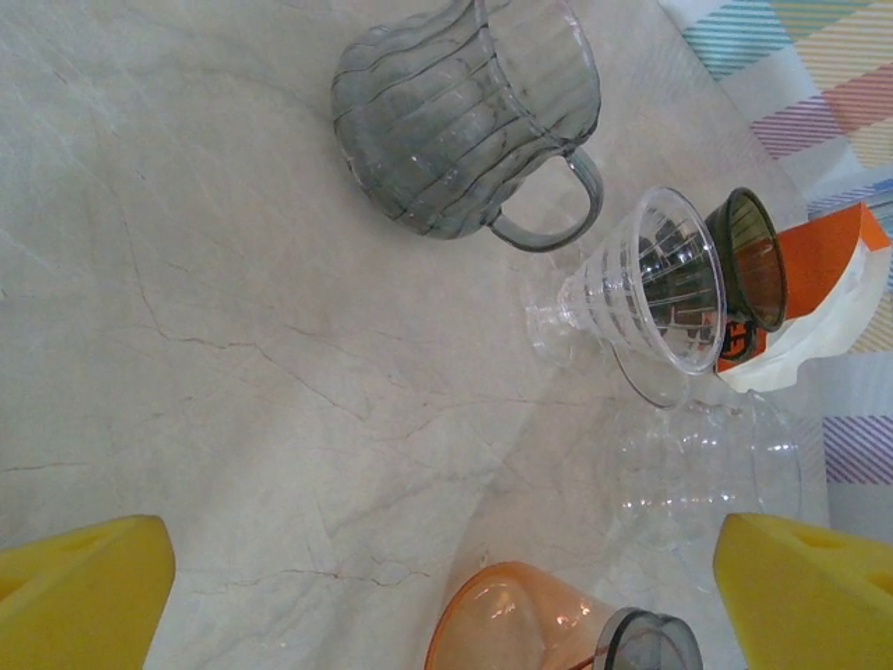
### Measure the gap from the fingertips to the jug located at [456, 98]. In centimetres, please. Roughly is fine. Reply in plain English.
Something like 18cm.

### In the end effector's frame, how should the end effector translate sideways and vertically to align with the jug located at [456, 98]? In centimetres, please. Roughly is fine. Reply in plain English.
Move the gripper 1cm right and 6cm up.

